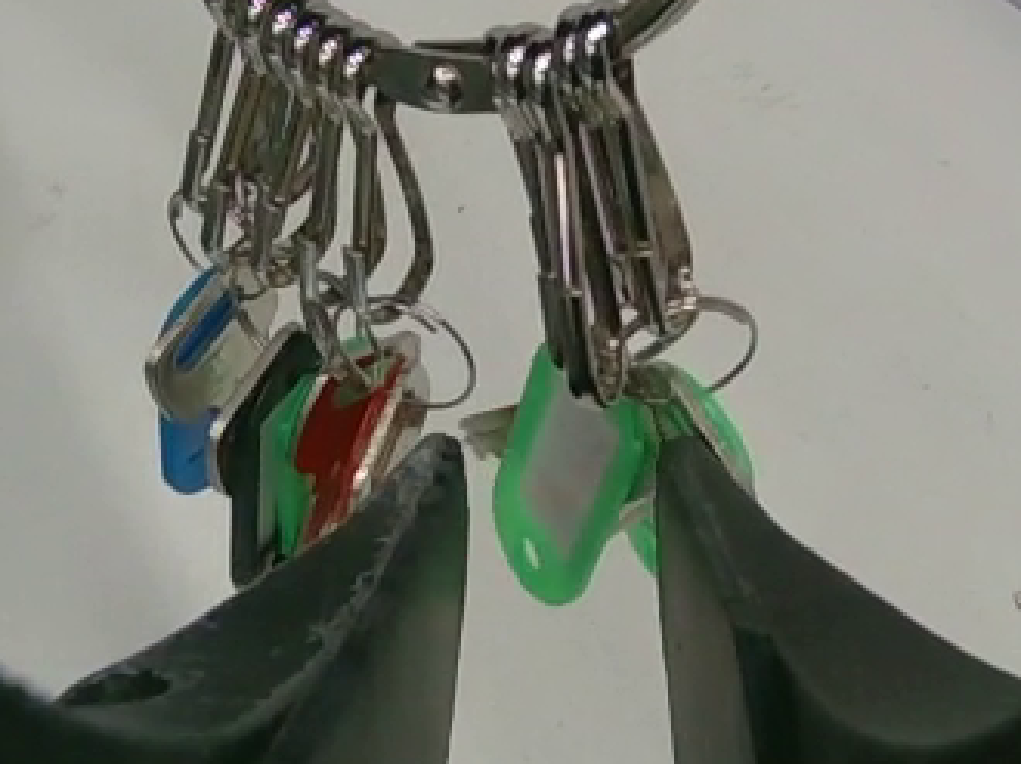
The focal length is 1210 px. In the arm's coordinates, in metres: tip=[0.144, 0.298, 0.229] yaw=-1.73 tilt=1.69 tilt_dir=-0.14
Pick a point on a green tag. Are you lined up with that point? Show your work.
Green tag: at (573, 465)
Going straight down, the gripper lands at: (562, 463)
Offset right in the picture ≈ 0.001 m
Offset up in the picture ≈ -0.001 m
Picture right, in the arm's axes = (cos(yaw), sin(yaw)) = (cos(-1.73), sin(-1.73)) = (-0.159, -0.987)
Picture up, in the arm's axes = (-sin(yaw), cos(yaw)) = (0.987, -0.159)
Move = offset right × picture right + offset up × picture up = 0.001 × (-0.159, -0.987) + (-0.001) × (0.987, -0.159) = (-0.001, -0.001) m
Goal = tip + move = (0.144, 0.298) + (-0.001, -0.001) = (0.143, 0.297) m
Distance to move = √((-0.001)² + (-0.001)²) = 0.001 m
Lined up (within 0.02 m)? 0.001 < 0.02, so yes
